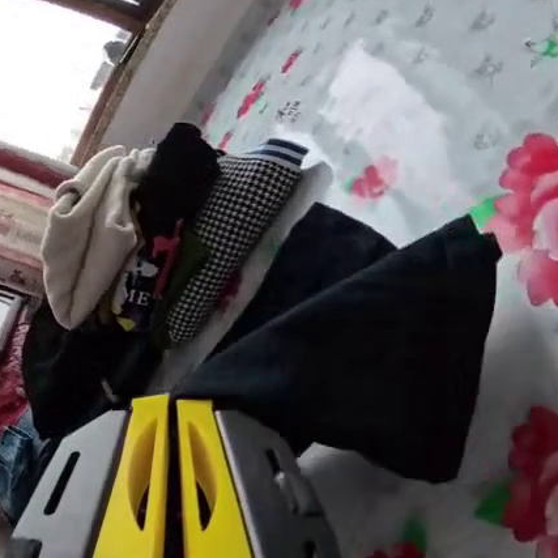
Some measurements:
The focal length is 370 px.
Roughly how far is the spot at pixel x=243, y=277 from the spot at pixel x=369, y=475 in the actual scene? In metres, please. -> 0.384
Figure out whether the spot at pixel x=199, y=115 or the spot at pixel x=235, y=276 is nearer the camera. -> spot at pixel x=235, y=276
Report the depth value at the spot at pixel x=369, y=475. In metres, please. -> 0.271
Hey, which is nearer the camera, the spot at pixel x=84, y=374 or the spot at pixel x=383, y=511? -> spot at pixel x=383, y=511
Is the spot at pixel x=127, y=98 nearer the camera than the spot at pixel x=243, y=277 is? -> no
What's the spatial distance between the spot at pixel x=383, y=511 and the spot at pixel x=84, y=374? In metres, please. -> 0.624
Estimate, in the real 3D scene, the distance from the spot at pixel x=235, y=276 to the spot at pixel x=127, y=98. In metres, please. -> 1.229
